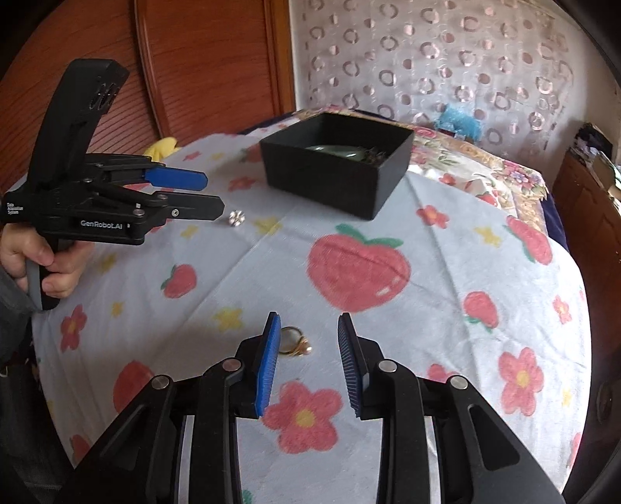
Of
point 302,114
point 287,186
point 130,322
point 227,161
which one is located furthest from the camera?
point 302,114

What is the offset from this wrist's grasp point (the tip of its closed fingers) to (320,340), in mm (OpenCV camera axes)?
(6, 12, 12)

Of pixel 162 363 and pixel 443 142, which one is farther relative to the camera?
pixel 443 142

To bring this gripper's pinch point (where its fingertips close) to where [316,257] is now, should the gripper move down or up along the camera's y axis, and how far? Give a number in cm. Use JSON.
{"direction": "up", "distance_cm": 4.0}

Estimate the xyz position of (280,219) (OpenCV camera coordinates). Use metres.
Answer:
(-0.027, -0.039, 0.217)

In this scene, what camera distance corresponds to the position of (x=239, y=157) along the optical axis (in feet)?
1.045

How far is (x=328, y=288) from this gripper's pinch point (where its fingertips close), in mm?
42

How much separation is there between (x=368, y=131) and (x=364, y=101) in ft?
6.269

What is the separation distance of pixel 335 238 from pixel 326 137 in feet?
0.582

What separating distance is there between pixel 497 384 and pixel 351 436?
0.103 metres

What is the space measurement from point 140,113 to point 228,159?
2.267ft

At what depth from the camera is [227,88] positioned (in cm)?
83.2

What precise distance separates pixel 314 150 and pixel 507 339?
0.217 metres

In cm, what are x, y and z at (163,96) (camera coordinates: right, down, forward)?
(-54.3, -61.4, 60.4)

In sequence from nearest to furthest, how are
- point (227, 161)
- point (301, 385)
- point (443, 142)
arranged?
point (301, 385) → point (227, 161) → point (443, 142)

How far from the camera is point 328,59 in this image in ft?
4.960

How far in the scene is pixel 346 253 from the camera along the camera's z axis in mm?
186

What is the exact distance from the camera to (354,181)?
188 millimetres

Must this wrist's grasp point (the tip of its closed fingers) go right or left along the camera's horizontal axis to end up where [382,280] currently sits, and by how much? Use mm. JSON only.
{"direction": "right", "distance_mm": 52}

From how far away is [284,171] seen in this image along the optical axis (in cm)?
22.6

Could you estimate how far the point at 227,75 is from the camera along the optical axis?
788 millimetres

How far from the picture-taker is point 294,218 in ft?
0.713

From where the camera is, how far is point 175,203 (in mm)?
134

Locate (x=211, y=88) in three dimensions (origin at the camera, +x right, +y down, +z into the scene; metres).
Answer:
(-0.421, -0.741, 0.766)

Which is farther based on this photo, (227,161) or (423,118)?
(423,118)

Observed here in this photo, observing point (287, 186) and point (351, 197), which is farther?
point (287, 186)

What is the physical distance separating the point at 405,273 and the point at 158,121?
3.135 feet
